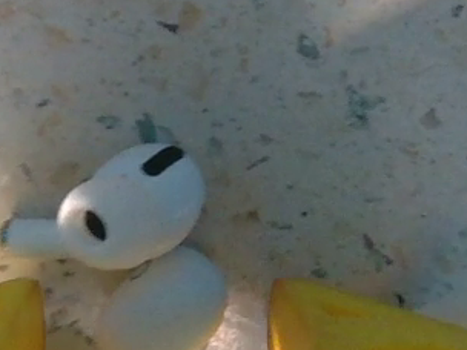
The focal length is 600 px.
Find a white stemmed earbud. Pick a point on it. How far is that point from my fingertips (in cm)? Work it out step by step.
Where the fingertips would meet: at (155, 310), depth ≈ 9.3 cm
White stemmed earbud: at (128, 208), depth ≈ 8.1 cm
Ahead = object depth - fingertip depth = 8.1 - 9.3 = -1.2 cm
Right of the fingertips ≈ -0.4 cm
Down from the fingertips ≈ -1.8 cm
Straight-line distance = √(ahead² + right² + down²) = √((-1.2)² + (-0.4)² + (-1.8)²) = 2.2 cm
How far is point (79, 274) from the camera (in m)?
0.10
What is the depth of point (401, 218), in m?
0.09
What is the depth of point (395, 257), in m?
0.09
